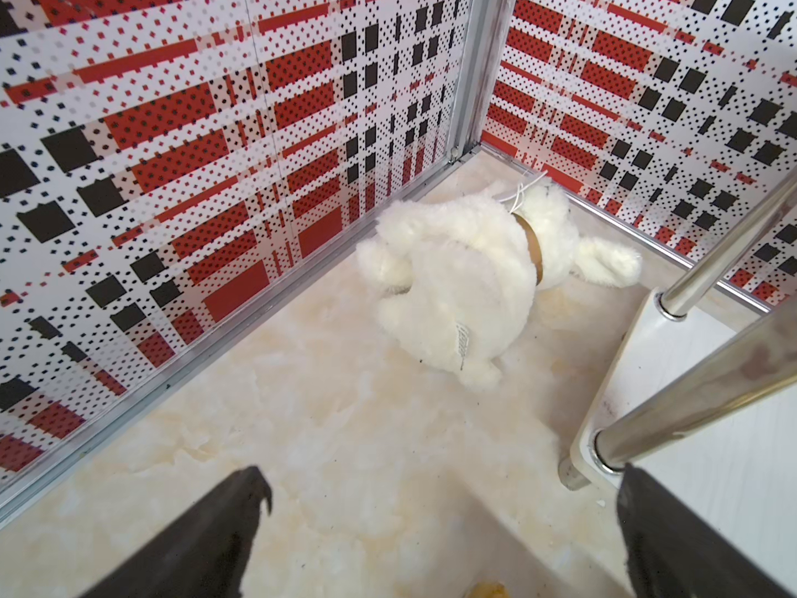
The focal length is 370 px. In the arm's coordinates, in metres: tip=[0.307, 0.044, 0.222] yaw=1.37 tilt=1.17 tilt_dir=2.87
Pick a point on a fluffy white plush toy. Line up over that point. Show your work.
Fluffy white plush toy: pixel (456, 259)
Going straight down, the gripper lands at: (383, 562)
Gap right in the picture ≈ 0.034 m
Gap up in the picture ≈ 0.166 m
Picture right, in the arm's axes = (cos(yaw), sin(yaw)) = (cos(1.37), sin(1.37)) = (0.199, 0.980)
Picture up, in the arm's axes = (-sin(yaw), cos(yaw)) = (-0.980, 0.199)
Move = gap right × picture right + gap up × picture up = 0.034 × (0.199, 0.980) + 0.166 × (-0.980, 0.199) = (-0.156, 0.066) m
New position = tip + move = (0.307, 0.044) + (-0.156, 0.066) = (0.151, 0.110) m
Length of the move = √((-0.156)² + 0.066²) = 0.169 m
Lined up before the move (within 0.02 m)? 0.169 ≥ 0.02, so no
